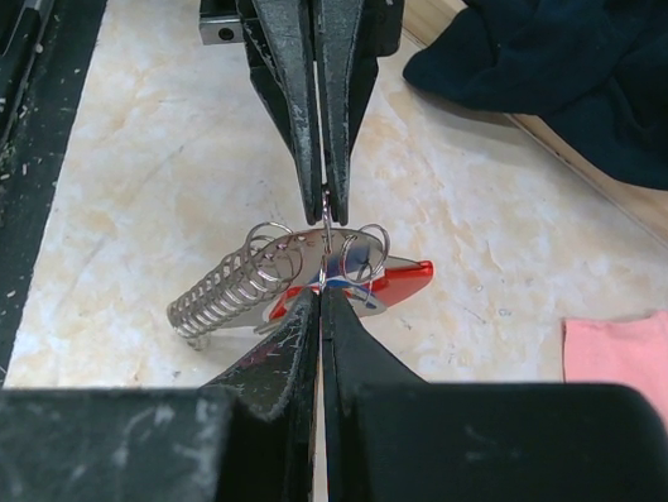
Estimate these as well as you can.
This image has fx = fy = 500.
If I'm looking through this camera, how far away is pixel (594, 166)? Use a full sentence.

From where the picture was taken, pixel (594, 166) is about 42.7 centimetres away.

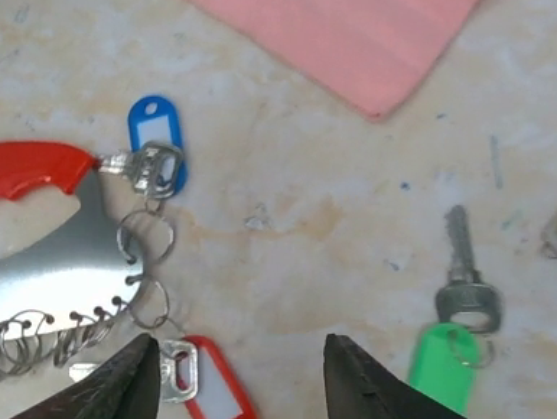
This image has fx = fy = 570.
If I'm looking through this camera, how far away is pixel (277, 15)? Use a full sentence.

From where the picture was taken, pixel (277, 15) is about 26.3 centimetres away.

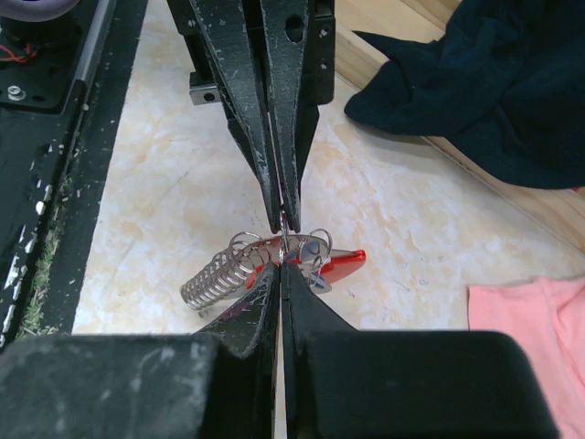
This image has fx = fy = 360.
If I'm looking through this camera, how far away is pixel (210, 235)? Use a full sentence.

From where the picture was taken, pixel (210, 235) is about 32.7 centimetres away.

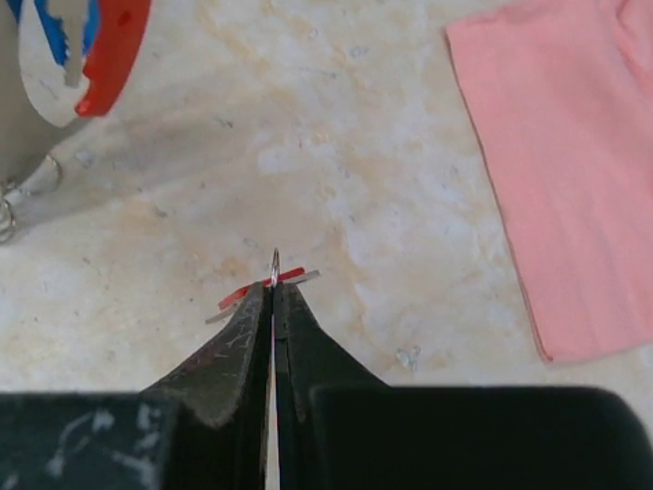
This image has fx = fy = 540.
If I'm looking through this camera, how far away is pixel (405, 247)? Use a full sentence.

From where the picture was taken, pixel (405, 247) is about 25.8 centimetres away.

